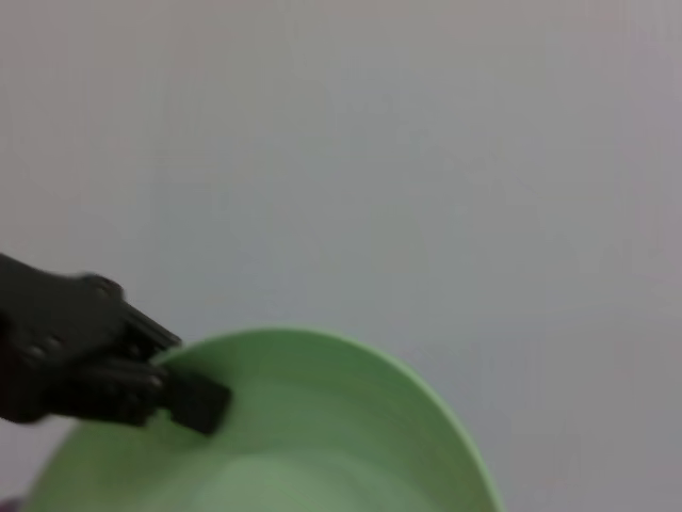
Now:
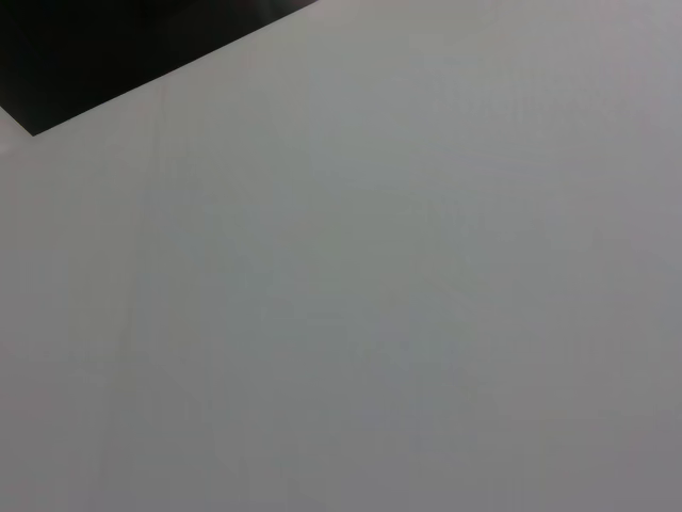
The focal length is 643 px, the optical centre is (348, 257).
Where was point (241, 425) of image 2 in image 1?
[329, 68]
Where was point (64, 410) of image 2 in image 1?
[133, 45]
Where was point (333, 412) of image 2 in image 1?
[441, 57]
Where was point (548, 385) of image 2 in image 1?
out of view
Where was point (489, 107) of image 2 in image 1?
out of view
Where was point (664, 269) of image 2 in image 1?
out of view
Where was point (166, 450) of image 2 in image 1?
[244, 92]
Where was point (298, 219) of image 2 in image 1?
out of view
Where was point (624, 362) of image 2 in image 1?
out of view
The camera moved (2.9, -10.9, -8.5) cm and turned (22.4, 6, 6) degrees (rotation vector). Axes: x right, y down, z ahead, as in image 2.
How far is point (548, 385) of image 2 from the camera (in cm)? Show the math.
Match in image 1: out of view, so can't triangulate
Depth by eye ≈ 57.5 cm
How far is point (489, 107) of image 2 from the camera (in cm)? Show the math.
Match in image 1: out of view, so can't triangulate
Depth by eye ≈ 78.8 cm
